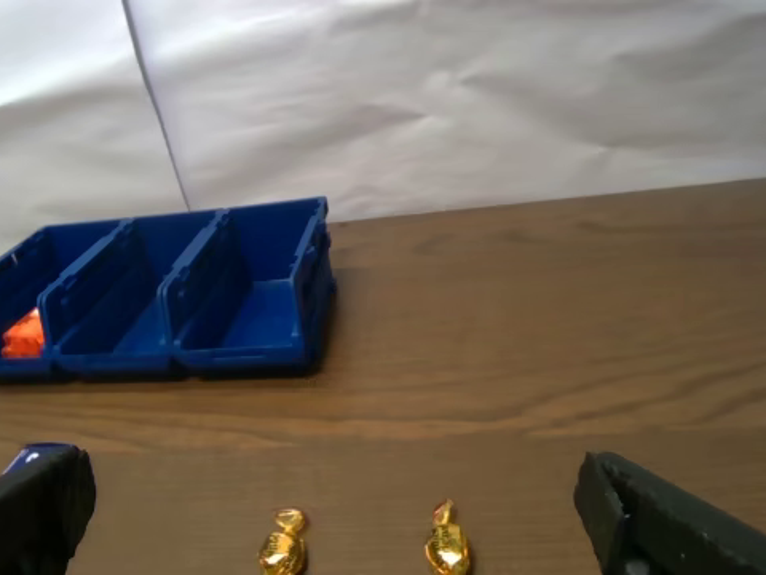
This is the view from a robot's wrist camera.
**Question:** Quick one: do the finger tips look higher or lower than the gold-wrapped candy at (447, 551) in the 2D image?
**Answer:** Higher

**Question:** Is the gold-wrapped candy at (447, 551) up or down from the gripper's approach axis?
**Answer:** Down

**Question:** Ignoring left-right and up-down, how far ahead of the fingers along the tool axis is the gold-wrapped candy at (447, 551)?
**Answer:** 3.2 inches

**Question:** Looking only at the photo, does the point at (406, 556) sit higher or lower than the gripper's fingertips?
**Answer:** Lower

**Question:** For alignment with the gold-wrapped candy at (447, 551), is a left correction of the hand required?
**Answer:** No

